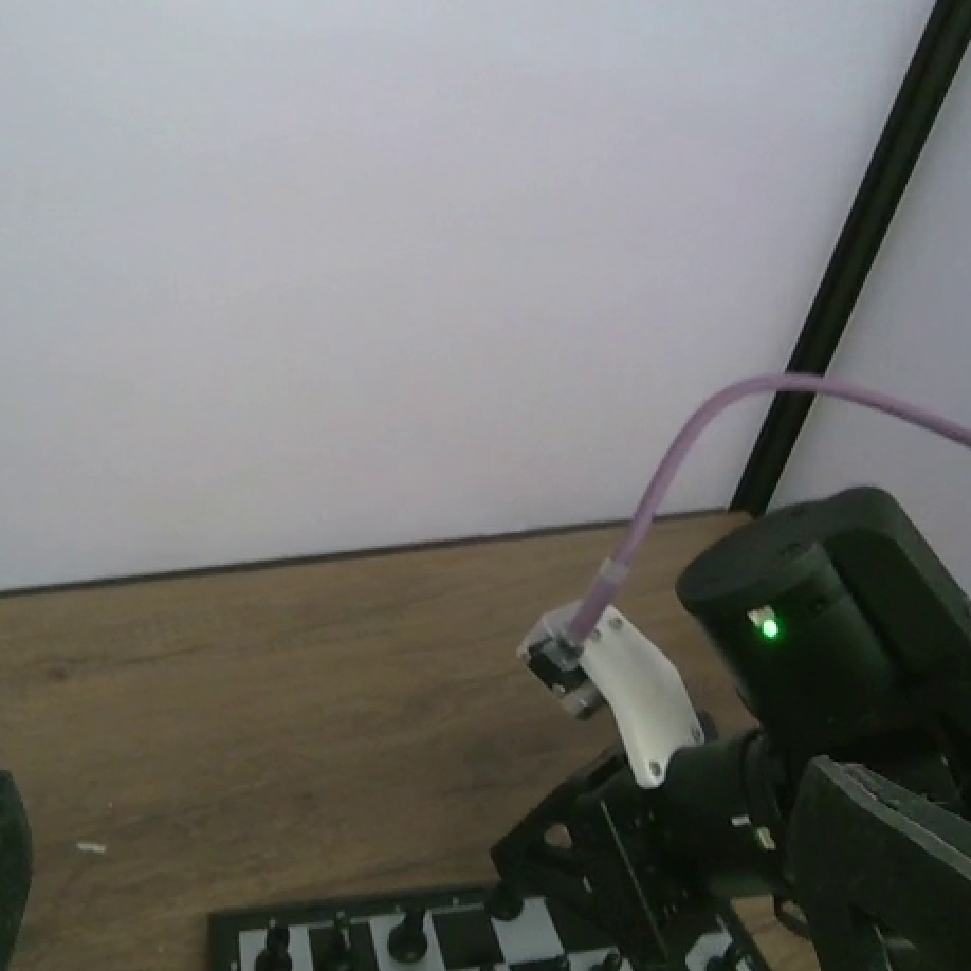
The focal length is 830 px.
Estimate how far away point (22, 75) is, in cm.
48.2
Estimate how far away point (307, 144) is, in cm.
57.3
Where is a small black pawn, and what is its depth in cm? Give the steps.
Pixel: (409, 942)
Edge pixels: (408, 910), (408, 963)
Apparent size = 963 - 910 = 53 px
Actual size ~ 2.4 cm
Distance = focal length * actual size / apparent size = 830 * 2.4 / 53 = 37.6 cm
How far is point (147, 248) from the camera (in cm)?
56.2
